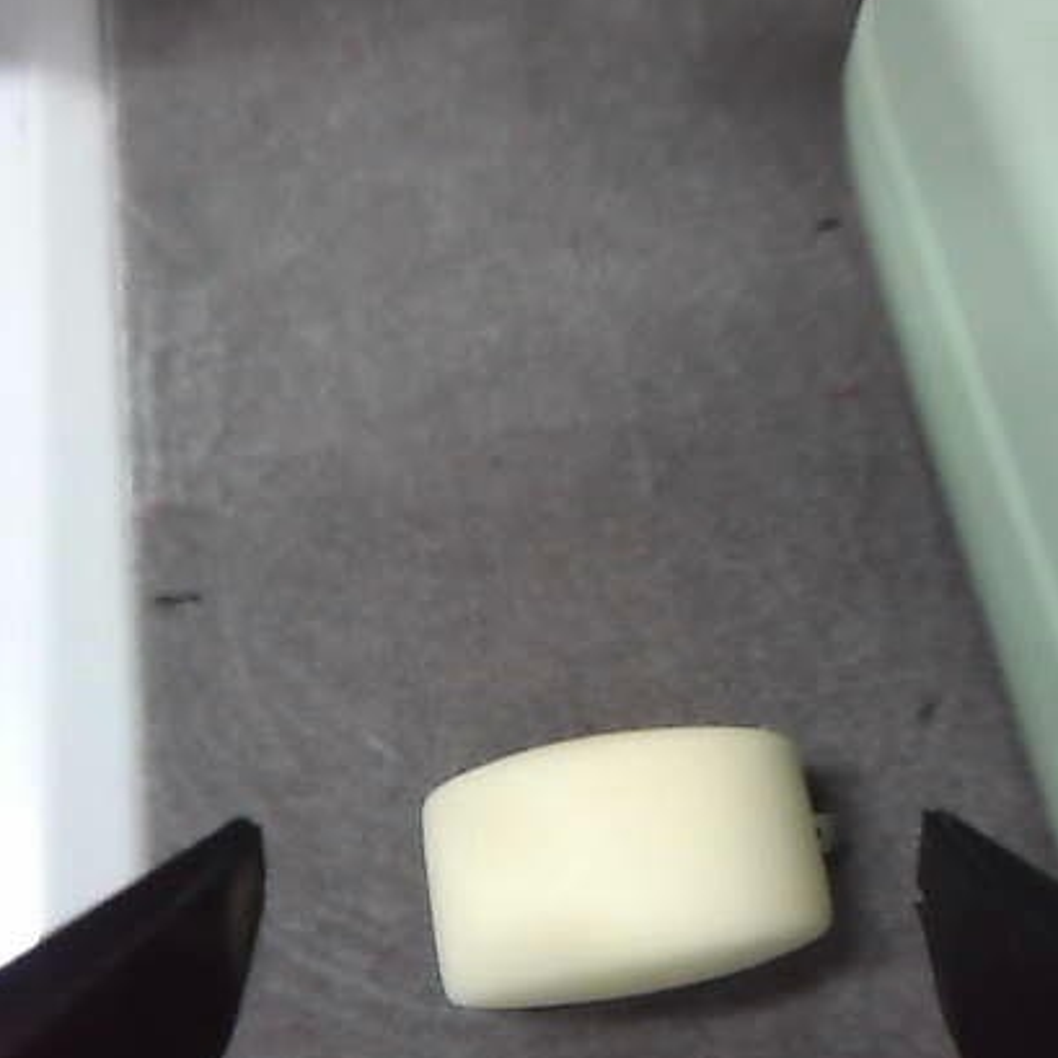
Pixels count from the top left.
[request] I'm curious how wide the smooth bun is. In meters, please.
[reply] 0.037 meters
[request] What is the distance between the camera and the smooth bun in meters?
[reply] 0.165 meters
